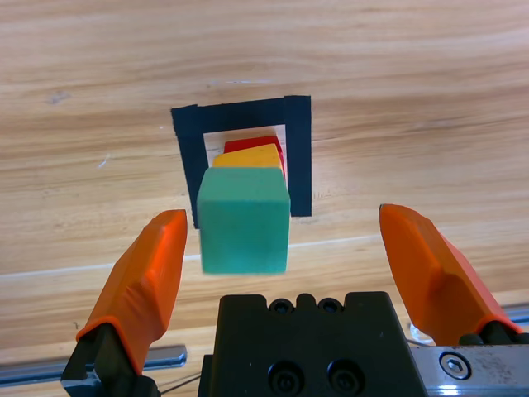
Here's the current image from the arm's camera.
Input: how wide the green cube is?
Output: 4.0 centimetres
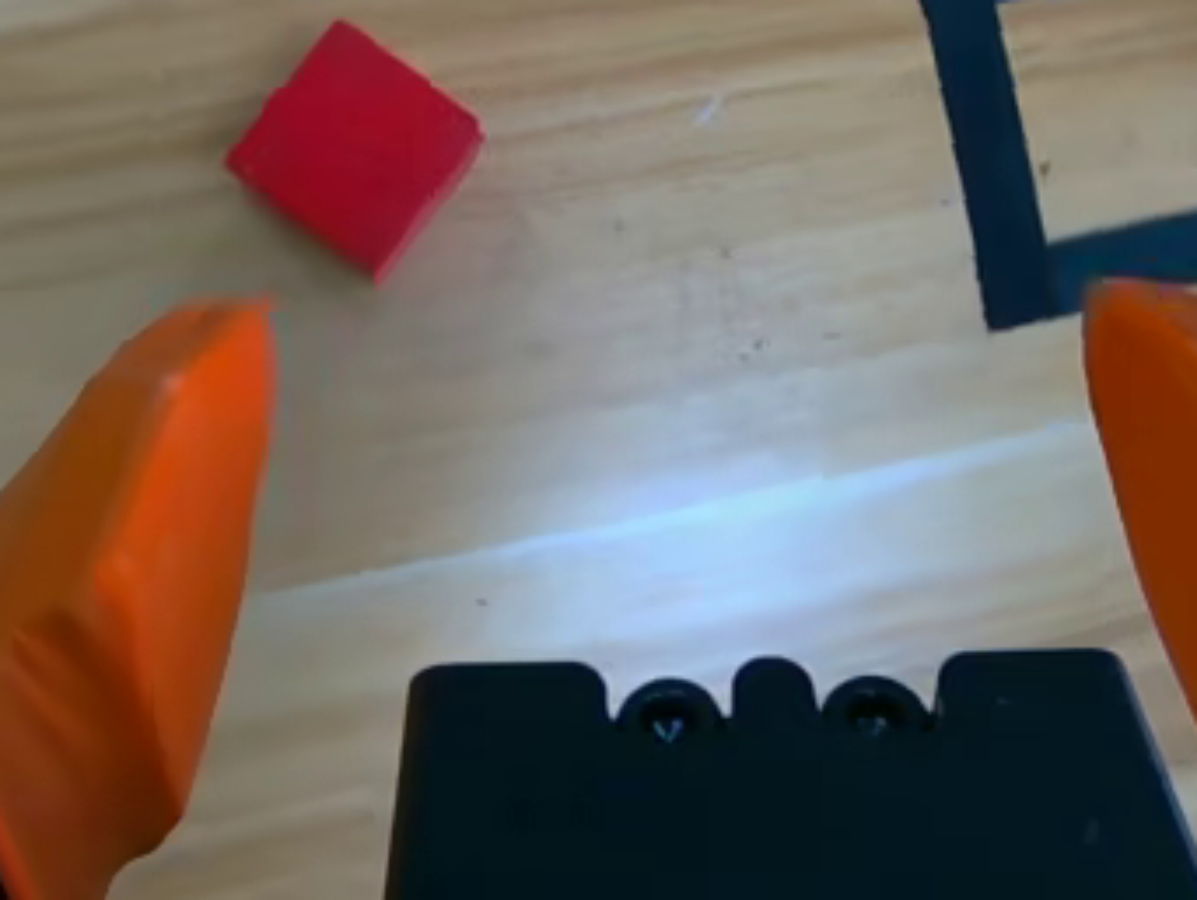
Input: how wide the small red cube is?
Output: 4.1 centimetres
